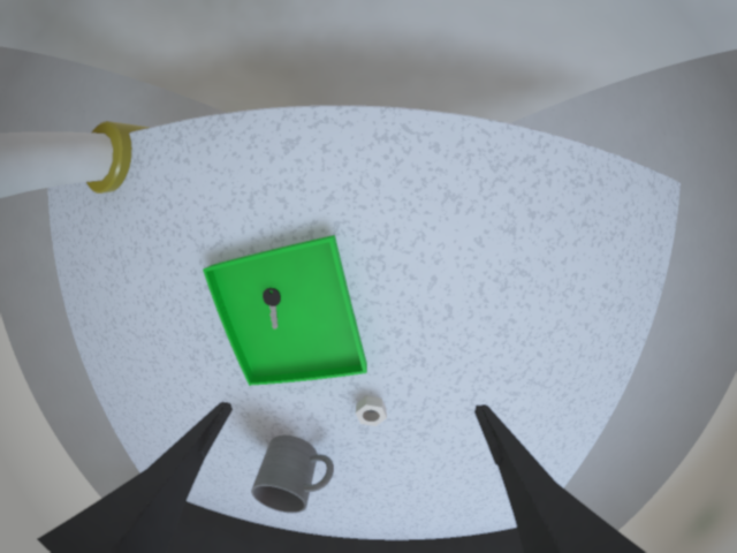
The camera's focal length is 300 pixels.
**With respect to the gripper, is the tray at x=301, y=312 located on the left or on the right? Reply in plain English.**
In the photo, the tray is found to the left of the gripper.

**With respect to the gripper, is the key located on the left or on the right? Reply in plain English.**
In the photo, the key is found to the left of the gripper.

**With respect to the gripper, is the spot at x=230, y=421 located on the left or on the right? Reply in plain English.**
In the photo, the spot at x=230, y=421 is found to the left of the gripper.

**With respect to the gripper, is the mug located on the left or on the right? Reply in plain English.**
In the photo, the mug is found to the left of the gripper.

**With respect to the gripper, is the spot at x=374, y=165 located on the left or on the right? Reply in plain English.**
In the photo, the spot at x=374, y=165 is found to the right of the gripper.

